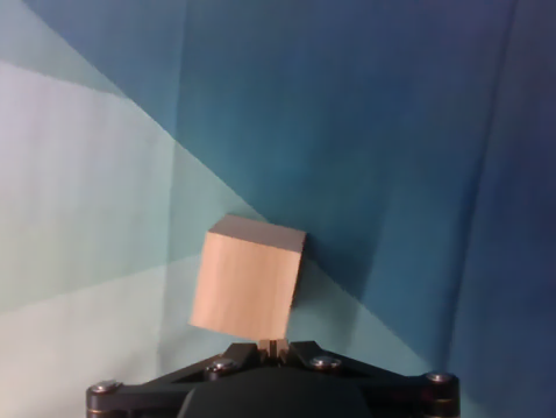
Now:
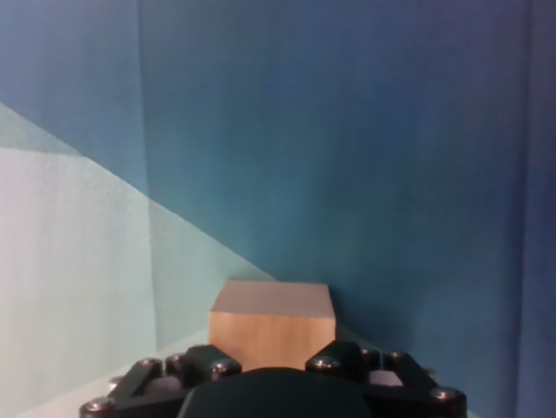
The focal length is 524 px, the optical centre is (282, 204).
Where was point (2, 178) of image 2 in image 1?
[61, 108]
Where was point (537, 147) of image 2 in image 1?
[495, 143]
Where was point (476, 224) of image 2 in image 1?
[434, 199]
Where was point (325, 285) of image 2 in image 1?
[304, 232]
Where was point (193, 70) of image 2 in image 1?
[223, 41]
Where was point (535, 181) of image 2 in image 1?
[488, 171]
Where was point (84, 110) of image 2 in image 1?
[132, 61]
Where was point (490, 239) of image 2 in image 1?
[444, 213]
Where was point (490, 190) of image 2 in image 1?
[450, 173]
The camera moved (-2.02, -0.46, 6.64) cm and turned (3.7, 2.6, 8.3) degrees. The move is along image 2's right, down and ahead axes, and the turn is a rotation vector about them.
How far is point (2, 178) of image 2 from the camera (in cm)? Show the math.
In image 1: (61, 108)
Lens distortion: small
With the camera's turn undone = (61, 108) rotated by (-3.7, -2.6, -8.3) degrees = (25, 176)
Shift in x = 25 − 2 = 23 px
Pixels from centre = 25 − 282 = -257 px
Depth = (focal length × move right − pixels from centre × move ahead) ÷ shift = (524 × (-2.02) − (-257) × 6.64) ÷ 23 = (-1058.48 − (-1706.48)) ÷ 23 = 648 ÷ 23 = 28.2 cm
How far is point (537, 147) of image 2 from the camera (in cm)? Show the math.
In image 1: (495, 143)
Lens distortion: small
With the camera's turn undone = (495, 143) rotated by (-3.7, -2.6, -8.3) degrees = (458, 150)
Shift in x = 458 − 537 = -79 px
Pixels from centre = 458 − 282 = 176 px
Depth = (focal length × move right − pixels from centre × move ahead) ÷ shift = (524 × (-2.02) − 176 × 6.64) ÷ (-79) = (-1058.48 − 1168.64) ÷ (-79) = -2227.12 ÷ (-79) = 28.2 cm
